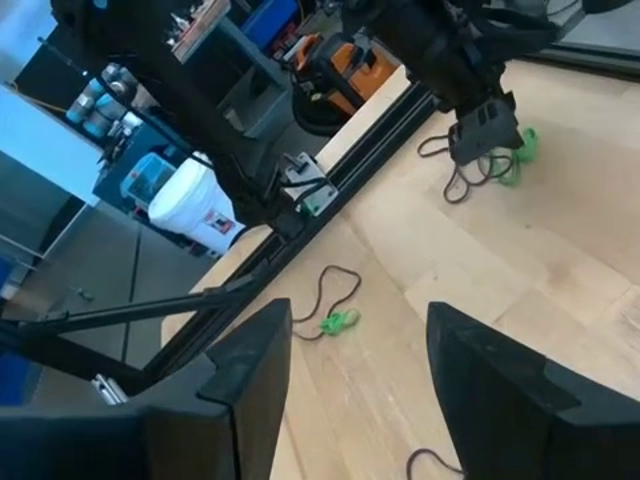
How much farther off is pixel column 79, row 202 than pixel column 591, row 320, in cm? Format: JSON
Answer: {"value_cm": 436}
Which of pixel column 618, row 256 or pixel column 202, row 262 is the shorter distance from the camera? Format: JSON
Answer: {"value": "pixel column 618, row 256"}
In the actual world, pixel column 298, row 59 is how far from pixel column 79, row 202, in cm? Format: JSON
Answer: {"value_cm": 360}
Which is nearer in depth, pixel column 242, row 58 or pixel column 298, row 59? Format: JSON
Answer: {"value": "pixel column 298, row 59"}
What is the depth value of pixel column 10, row 63, in cm? Format: JSON
Answer: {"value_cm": 418}
What's the distance between pixel column 242, row 58 and pixel column 591, row 320, in cm? Format: JSON
Answer: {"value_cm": 301}
Compute the norm of the vector from pixel column 10, row 63 to pixel column 618, row 256. Use cm. Format: JSON
Answer: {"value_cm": 533}
